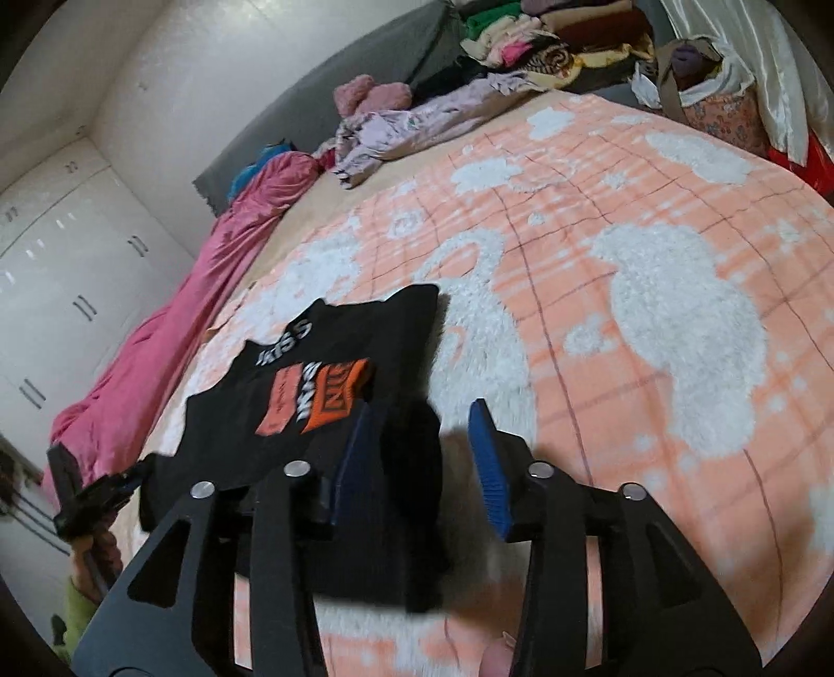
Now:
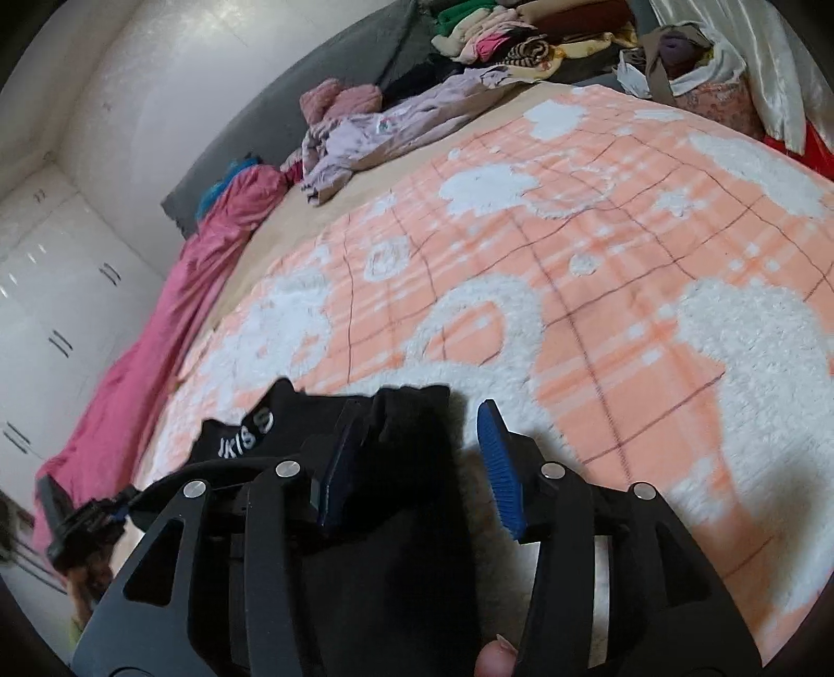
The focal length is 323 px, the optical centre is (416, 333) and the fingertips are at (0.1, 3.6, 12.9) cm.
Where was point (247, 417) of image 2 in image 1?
[288, 327]
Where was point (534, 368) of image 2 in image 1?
[493, 274]
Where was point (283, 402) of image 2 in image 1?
[318, 315]
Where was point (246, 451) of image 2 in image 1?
[284, 355]
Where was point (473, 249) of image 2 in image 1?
[467, 214]
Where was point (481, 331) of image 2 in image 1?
[464, 259]
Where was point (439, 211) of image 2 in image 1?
[448, 190]
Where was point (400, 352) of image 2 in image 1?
[409, 278]
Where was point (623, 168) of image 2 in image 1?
[585, 160]
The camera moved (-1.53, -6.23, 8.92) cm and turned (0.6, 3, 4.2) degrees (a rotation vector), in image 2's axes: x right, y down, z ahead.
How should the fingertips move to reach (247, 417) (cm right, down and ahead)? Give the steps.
Match in image 1: (288, 327)
Lens distortion: too large to triangulate
Estimated depth ≈ 23.2 cm
Right of the camera ≈ -13.9 cm
Down from the camera ≈ 7.0 cm
Offset = (right, down, depth) - fingertips = (-13.9, 7.0, 23.2) - (0.1, 3.6, 12.9) = (-14.0, 3.4, 10.3) cm
Is that point where the fingertips would close? no
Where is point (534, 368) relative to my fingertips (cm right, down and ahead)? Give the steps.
Match in image 1: (493, 274)
Lens distortion: small
Corrected for the turn = (493, 274) rotated by (-0.6, -3, -4.2) degrees = (471, 273)
Parallax in y = 273 - 368 = -95 px
Pixels from centre = 273 - 333 = -60 px
Depth = (focal length · move down - pixels from centre · move ahead) / parallax = (323 · (-6.23) - (-60) · 8.92) / (-95) = (-2012.29 - (-535.2)) / (-95) = -1477.09 / (-95) = 15.5 cm
Right of the camera ≈ 6.0 cm
Down from the camera ≈ 1.8 cm
Offset = (right, down, depth) - fingertips = (6.0, 1.8, 15.5) - (0.1, 3.6, 12.9) = (5.9, -1.8, 2.6) cm
Is that point where the fingertips would close? no
